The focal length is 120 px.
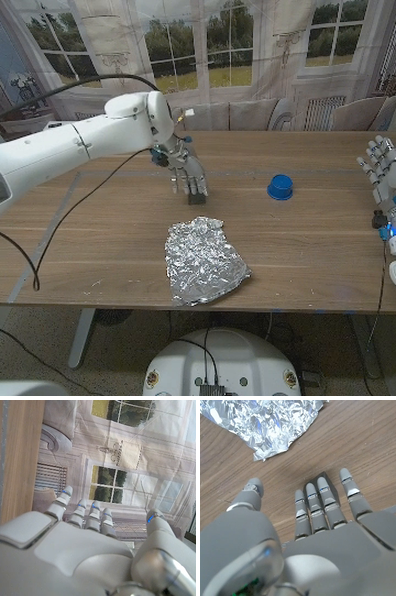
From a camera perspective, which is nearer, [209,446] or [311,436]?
[311,436]

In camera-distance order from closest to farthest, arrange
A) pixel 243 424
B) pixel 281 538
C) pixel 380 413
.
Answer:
pixel 380 413, pixel 243 424, pixel 281 538

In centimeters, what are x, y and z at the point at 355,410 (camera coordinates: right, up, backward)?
(9.2, 12.8, -19.1)

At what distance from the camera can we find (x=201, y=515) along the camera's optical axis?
362 millimetres

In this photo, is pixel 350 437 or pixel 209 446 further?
pixel 209 446

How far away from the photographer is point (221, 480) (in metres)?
0.292

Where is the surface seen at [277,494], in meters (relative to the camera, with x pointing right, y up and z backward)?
(-0.048, 0.007, -0.292)

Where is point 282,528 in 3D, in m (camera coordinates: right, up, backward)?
(-0.043, -0.082, -0.349)

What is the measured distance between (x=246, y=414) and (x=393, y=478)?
291 millimetres

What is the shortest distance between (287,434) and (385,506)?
0.254m

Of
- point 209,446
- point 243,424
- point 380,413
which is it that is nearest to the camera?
point 380,413

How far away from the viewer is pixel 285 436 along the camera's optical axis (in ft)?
0.708

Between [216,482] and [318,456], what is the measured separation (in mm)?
244

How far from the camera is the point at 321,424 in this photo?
20.8 cm

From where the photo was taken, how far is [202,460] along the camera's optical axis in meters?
0.273

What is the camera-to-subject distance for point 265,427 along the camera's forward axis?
0.214 meters

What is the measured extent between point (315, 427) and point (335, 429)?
3.6 centimetres

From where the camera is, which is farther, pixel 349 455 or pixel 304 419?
pixel 349 455

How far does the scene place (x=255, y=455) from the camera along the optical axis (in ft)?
0.787

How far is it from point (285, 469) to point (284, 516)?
12.2 centimetres

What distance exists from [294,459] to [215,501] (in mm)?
238

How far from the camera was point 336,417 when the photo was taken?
20.0 centimetres

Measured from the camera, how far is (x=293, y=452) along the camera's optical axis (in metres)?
0.238
